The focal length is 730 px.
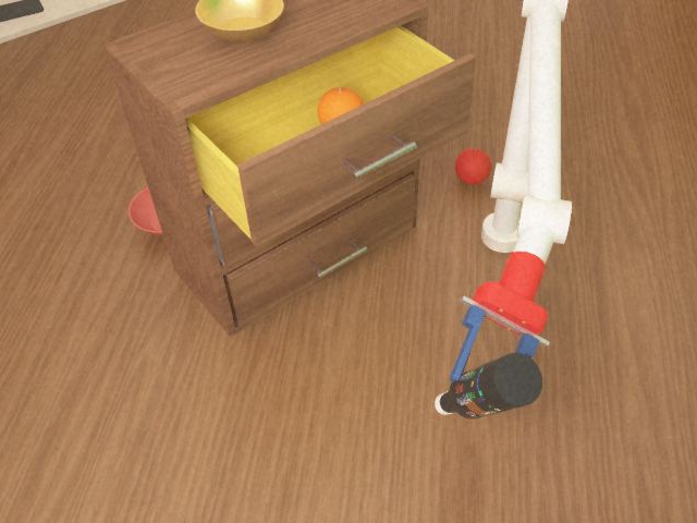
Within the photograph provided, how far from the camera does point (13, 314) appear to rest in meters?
1.278

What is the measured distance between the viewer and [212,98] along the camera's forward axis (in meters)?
0.914

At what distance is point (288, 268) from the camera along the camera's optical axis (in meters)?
1.197

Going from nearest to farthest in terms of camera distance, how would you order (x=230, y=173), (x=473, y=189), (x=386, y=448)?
(x=230, y=173) → (x=386, y=448) → (x=473, y=189)

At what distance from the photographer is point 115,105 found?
5.459 ft

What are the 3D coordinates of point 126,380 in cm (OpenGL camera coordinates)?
(-34.9, -18.8, -118.1)

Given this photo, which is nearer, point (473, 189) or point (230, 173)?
point (230, 173)

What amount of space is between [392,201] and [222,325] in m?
0.356

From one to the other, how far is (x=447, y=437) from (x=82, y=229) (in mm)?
788

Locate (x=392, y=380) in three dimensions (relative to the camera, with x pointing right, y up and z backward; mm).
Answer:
(70, -190, -1164)

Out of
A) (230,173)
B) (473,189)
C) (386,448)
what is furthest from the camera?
(473,189)

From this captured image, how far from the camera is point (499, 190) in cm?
123.9

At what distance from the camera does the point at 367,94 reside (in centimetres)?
115.2

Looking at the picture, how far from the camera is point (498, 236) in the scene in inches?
51.85

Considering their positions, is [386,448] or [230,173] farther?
[386,448]

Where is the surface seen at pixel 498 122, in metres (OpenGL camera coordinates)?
(0.329, 0.305, -1.593)

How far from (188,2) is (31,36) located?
0.396 metres

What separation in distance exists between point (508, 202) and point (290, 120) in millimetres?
409

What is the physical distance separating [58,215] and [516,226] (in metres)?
0.866

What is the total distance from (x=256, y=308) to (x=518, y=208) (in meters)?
0.487

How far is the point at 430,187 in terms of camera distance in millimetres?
1459

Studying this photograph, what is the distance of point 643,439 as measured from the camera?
1.079 meters
